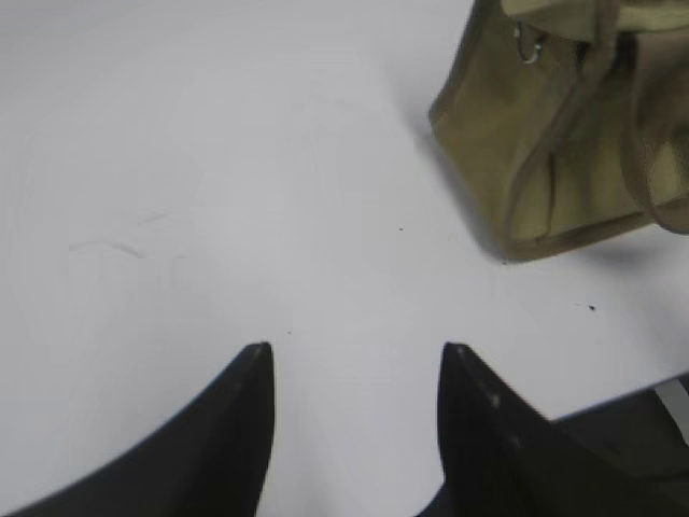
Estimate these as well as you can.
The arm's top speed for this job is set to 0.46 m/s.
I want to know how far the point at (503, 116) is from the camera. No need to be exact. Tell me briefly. Somewhere near 39 cm.
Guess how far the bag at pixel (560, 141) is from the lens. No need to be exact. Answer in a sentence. It's 33 cm away.
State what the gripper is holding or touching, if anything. Nothing
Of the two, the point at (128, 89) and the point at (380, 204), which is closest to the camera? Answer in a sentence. It looks like the point at (380, 204) is nearer.
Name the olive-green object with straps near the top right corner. A fabric bag
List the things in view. A white tabletop, an olive-green fabric bag with straps and a metal ring, two dark gripper fingers, and something dark beyond the table's edge are in view.
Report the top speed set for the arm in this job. The arm's top speed is set to 0.46 m/s.
